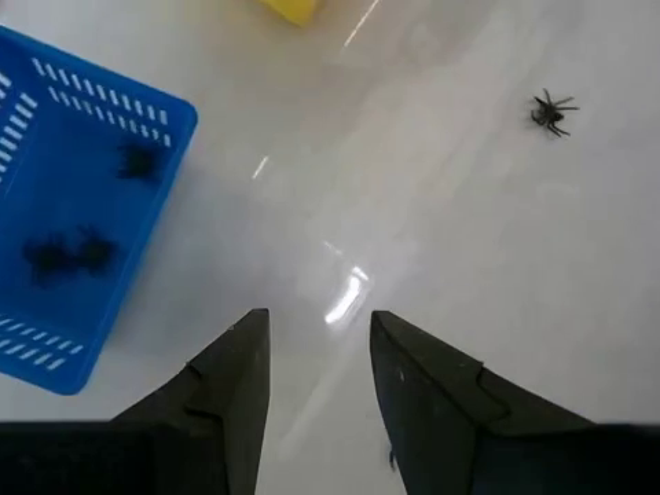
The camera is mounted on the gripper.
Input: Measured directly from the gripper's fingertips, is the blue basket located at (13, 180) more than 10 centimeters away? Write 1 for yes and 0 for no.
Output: 1
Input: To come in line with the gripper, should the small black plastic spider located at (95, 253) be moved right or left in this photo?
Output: right
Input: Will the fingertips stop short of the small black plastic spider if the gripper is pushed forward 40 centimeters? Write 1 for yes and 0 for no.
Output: 0
